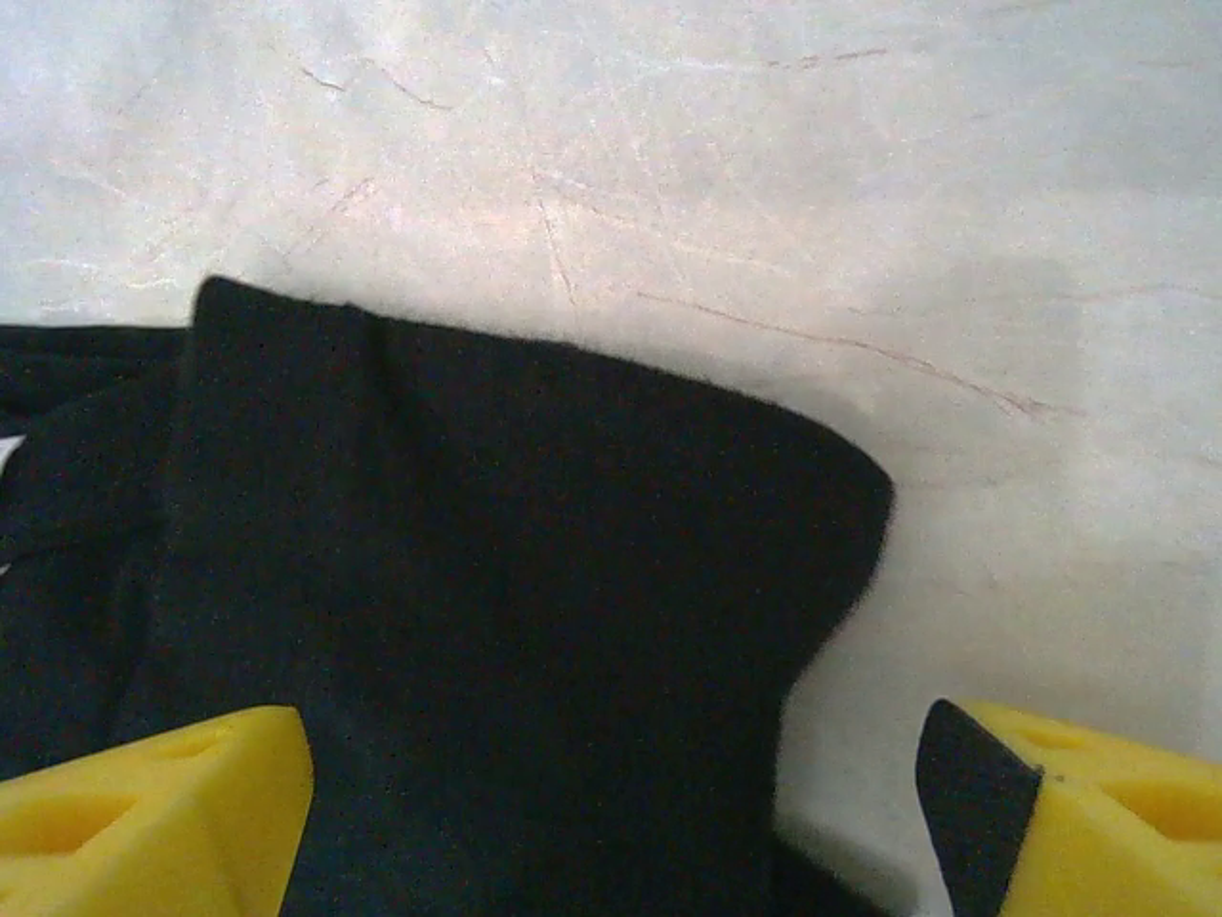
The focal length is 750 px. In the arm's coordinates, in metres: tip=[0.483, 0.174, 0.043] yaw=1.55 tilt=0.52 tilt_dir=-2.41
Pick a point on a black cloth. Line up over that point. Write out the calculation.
Black cloth: at (537, 577)
Where the gripper would land: (649, 701)
Error right in the image ≈ -0.017 m
Error up in the image ≈ 0.017 m
Image right, in the arm's axes = (cos(yaw), sin(yaw)) = (cos(1.55), sin(1.55)) = (0.021, 1.000)
Image up, in the arm's axes = (-sin(yaw), cos(yaw)) = (-1.000, 0.021)
Move = error right × image right + error up × image up = -0.017 × (0.021, 1.000) + 0.017 × (-1.000, 0.021) = (-0.017, -0.017) m
New position = tip + move = (0.483, 0.174) + (-0.017, -0.017) = (0.466, 0.157) m
Distance to move = √((-0.017)² + (-0.017)²) = 0.024 m
Lined up to begin with (within 0.02 m)? 0.024 ≥ 0.02, so no
